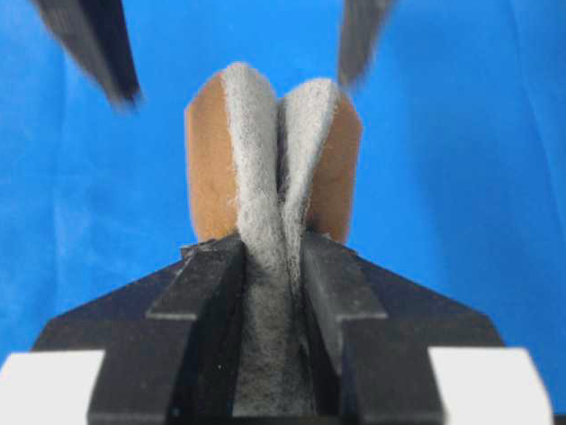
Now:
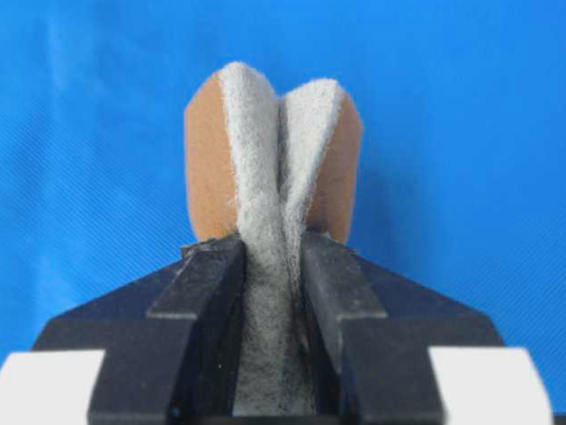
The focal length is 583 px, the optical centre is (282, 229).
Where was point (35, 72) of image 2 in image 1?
[41, 238]
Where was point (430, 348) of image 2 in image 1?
on the gripper
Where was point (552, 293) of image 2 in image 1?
hidden
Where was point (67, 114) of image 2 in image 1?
[66, 271]
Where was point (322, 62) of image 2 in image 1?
hidden
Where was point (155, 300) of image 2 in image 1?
on the gripper
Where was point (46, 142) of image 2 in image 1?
[49, 293]
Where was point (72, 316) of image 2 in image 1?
on the gripper
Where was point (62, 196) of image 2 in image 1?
hidden
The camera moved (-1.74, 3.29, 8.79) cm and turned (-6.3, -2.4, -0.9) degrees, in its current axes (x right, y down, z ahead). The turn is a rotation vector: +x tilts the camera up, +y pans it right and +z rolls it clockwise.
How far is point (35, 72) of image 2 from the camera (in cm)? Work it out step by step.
Match in image 1: (41, 238)
Lens distortion: small
Without the rotation = (41, 238) rotated by (6.3, 2.4, 0.9) degrees = (68, 171)
Disparity in y = 171 - 72 = 99 px
Pixels from centre = 171 - 229 = -58 px
Depth = (focal length * move down - pixels from centre * move ahead) / disparity = (583 * 3.29 - (-58) * 8.79) / 99 = (1918.07 - (-509.82)) / 99 = 2427.89 / 99 = 24.5 cm
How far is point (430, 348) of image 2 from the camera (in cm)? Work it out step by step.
Match in image 1: it moves with the camera, so can't triangulate
Depth: about 7.8 cm
